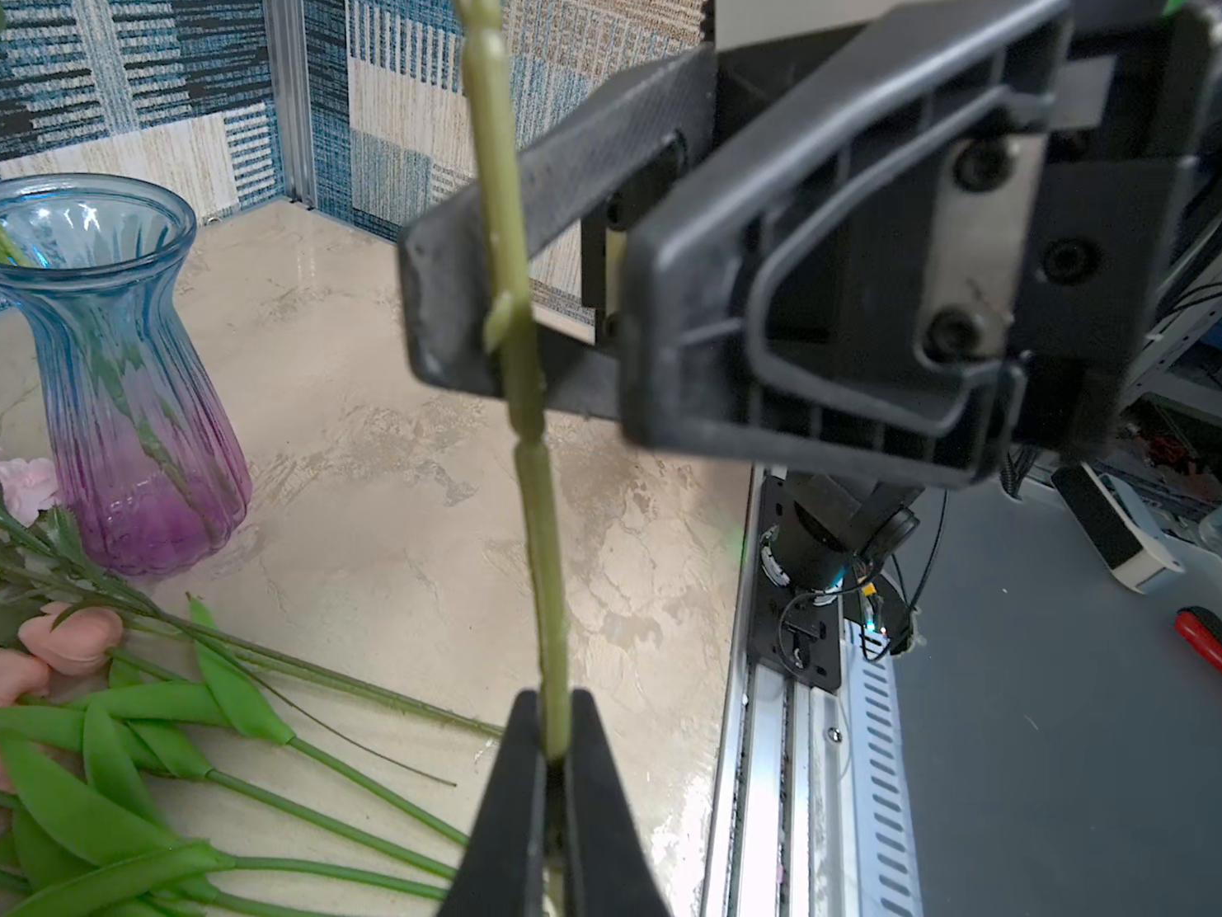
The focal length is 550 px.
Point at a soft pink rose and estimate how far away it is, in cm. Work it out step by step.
Pixel: (73, 646)
Endpoints: (43, 610), (107, 658)
Size in pixels = √((107 − 43)² + (658 − 610)²) = 80 px
Physical size ≈ 4.3 cm
Depth = focal length × physical size ÷ size in pixels = 550 × 4.3 ÷ 80 = 29.6 cm
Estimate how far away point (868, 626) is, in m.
0.473
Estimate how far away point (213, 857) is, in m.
0.264
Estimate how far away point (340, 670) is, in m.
0.360
